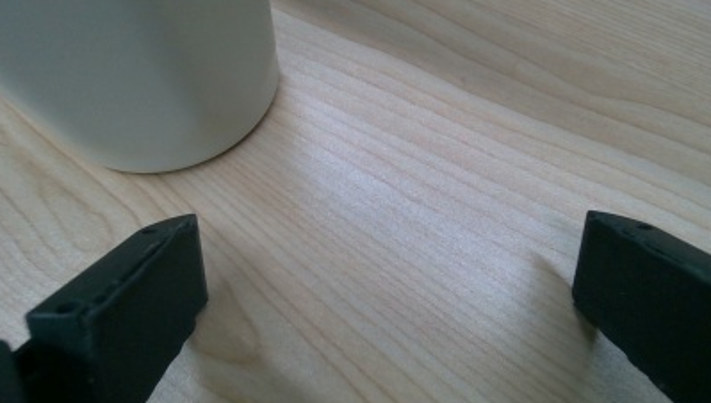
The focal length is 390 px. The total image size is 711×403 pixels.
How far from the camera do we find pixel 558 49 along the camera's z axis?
13.4cm

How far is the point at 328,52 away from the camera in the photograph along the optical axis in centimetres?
13.3

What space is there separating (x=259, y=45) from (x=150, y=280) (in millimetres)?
66

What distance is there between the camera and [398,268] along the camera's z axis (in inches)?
3.93

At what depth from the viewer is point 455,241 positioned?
10.3cm

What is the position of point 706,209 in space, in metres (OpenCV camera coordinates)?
(0.098, 0.002, 0.108)

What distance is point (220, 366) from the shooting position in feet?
0.293

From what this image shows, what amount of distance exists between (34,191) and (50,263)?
24mm

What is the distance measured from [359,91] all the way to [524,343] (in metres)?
0.086

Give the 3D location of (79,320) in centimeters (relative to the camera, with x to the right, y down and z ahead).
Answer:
(-3.6, 1.5, 5.0)

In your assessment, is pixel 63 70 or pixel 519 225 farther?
pixel 519 225

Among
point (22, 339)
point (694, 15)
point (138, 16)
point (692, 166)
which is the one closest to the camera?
point (138, 16)

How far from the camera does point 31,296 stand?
0.315ft

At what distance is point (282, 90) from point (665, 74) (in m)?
0.128

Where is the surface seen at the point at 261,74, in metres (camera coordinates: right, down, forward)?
(-0.026, -0.035, 0.107)

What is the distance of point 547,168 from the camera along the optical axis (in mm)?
113

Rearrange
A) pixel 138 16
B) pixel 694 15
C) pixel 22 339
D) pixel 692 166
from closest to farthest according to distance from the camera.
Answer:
pixel 138 16 < pixel 22 339 < pixel 692 166 < pixel 694 15

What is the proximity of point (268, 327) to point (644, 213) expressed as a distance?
0.106 m

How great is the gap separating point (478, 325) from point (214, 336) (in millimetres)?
63

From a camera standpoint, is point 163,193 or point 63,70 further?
point 163,193

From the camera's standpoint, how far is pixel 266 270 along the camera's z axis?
0.327 ft

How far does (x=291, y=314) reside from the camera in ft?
0.311
